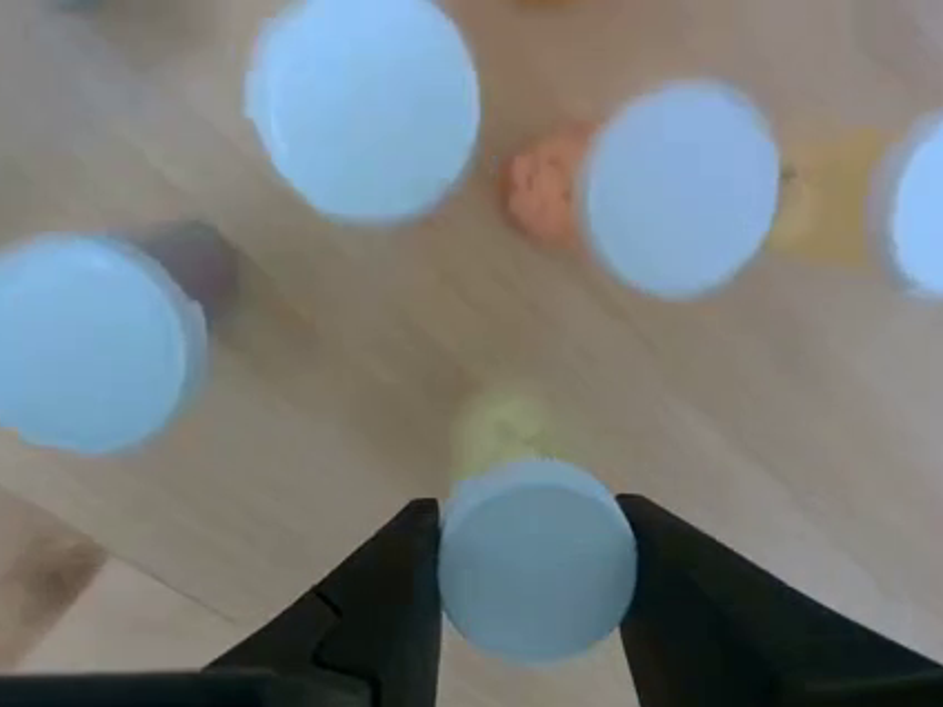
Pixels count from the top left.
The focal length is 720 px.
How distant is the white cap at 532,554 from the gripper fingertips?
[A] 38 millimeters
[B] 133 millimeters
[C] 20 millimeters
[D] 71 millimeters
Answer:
[C]
